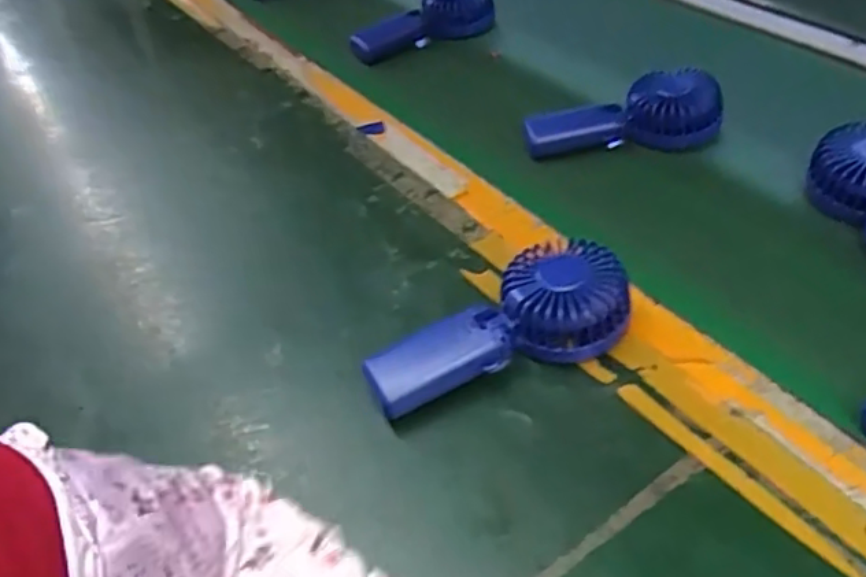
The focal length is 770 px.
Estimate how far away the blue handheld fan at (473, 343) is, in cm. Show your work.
Edge pixels: (363, 365), (628, 282)
True size: about 18.5 cm
Apparent size = sqrt((628 - 363)^2 + (365 - 282)^2) = 278 px
Depth = focal length * true size / apparent size = 770 * 18.5 / 278 = 51.2 cm
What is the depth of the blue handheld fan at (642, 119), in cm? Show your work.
Edge pixels: (523, 127), (723, 104)
True size: about 18.7 cm
Apparent size = sqrt((723 - 523)^2 + (127 - 104)^2) = 201 px
Depth = focal length * true size / apparent size = 770 * 18.7 / 201 = 71.6 cm
